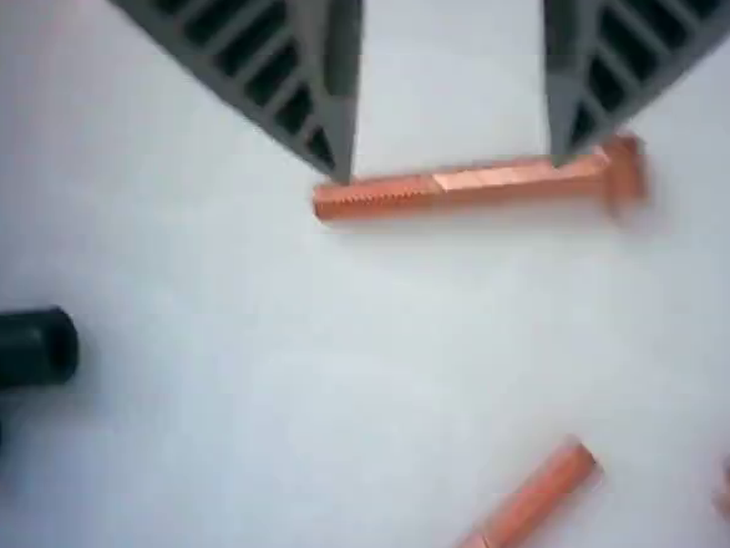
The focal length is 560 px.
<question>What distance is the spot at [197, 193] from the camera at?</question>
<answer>11.3 inches</answer>
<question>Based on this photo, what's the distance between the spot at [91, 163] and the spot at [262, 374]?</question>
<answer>5.4 inches</answer>
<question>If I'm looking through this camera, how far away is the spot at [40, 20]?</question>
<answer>11.3 inches</answer>
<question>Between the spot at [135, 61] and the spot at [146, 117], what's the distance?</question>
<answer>1.2 inches</answer>
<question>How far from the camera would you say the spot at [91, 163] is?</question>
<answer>11.2 inches</answer>
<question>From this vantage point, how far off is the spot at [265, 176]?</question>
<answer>11.4 inches</answer>
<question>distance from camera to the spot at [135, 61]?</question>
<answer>11.4 inches</answer>
